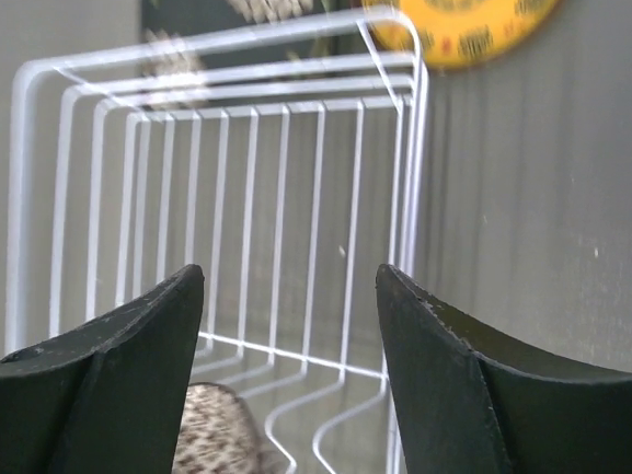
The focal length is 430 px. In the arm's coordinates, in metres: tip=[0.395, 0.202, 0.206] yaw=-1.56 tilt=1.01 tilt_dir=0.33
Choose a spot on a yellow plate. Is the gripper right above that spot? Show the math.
Yellow plate: at (473, 2)
Going straight down, the gripper lands at: (403, 257)
Offset right in the image: about 0.052 m
Offset up in the image: about 0.176 m
Image right, in the arm's axes = (cos(yaw), sin(yaw)) = (cos(-1.56), sin(-1.56)) = (0.011, -1.000)
Image up, in the arm's axes = (-sin(yaw), cos(yaw)) = (1.000, 0.011)
Move = offset right * image right + offset up * image up = 0.052 * (0.011, -1.000) + 0.176 * (1.000, 0.011) = (0.177, -0.050) m
Target = tip + move = (0.395, 0.202) + (0.177, -0.050) = (0.572, 0.152) m
Length of the move = sqrt(0.177^2 + (-0.050)^2) = 0.184 m
Lined up (within 0.02 m)? 0.184 >= 0.02, so no
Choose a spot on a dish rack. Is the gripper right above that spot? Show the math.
Dish rack: at (276, 183)
Going straight down, the gripper lands at: (403, 257)
Offset right in the image: about -0.106 m
Offset up in the image: about 0.060 m
Image right, in the arm's axes = (cos(yaw), sin(yaw)) = (cos(-1.56), sin(-1.56)) = (0.011, -1.000)
Image up, in the arm's axes = (-sin(yaw), cos(yaw)) = (1.000, 0.011)
Move = offset right * image right + offset up * image up = -0.106 * (0.011, -1.000) + 0.060 * (1.000, 0.011) = (0.059, 0.107) m
Target = tip + move = (0.395, 0.202) + (0.059, 0.107) = (0.454, 0.309) m
Length of the move = sqrt(0.059^2 + 0.107^2) = 0.122 m
Lined up (within 0.02 m)? 0.122 >= 0.02, so no
